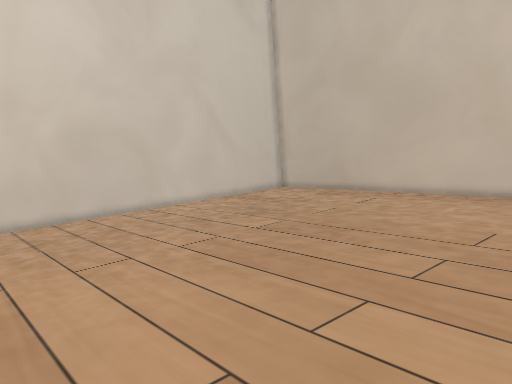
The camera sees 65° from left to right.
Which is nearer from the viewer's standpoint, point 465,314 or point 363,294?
point 465,314

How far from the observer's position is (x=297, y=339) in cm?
49.8

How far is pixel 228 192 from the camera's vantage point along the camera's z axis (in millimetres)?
2038

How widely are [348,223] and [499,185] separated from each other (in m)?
0.670

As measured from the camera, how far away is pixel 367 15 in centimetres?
173.9

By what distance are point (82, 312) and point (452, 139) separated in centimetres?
142.5

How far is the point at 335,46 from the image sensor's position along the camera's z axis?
6.187 ft

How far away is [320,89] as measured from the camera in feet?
6.515

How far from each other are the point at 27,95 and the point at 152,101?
0.486 metres

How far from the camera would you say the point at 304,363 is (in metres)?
0.443

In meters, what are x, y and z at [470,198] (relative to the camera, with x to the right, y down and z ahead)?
(0.779, 0.024, 1.445)

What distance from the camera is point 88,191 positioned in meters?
1.587

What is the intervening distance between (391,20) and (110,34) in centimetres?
115.9

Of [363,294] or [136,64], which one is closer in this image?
[363,294]

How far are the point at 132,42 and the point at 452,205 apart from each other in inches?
55.17

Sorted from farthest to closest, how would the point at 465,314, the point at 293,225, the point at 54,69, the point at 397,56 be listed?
the point at 397,56 → the point at 54,69 → the point at 293,225 → the point at 465,314

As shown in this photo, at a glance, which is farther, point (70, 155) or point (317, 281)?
point (70, 155)

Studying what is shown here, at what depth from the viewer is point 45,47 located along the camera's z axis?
1.466 meters

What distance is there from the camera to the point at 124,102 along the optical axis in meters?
1.667

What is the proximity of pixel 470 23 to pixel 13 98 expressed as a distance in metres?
1.653

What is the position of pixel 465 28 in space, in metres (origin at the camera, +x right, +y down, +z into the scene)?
(0.762, -0.595, 1.449)

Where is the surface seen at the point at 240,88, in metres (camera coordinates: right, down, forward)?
(-0.080, -0.536, 2.060)

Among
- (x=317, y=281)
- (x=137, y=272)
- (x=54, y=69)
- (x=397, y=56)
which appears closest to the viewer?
(x=317, y=281)
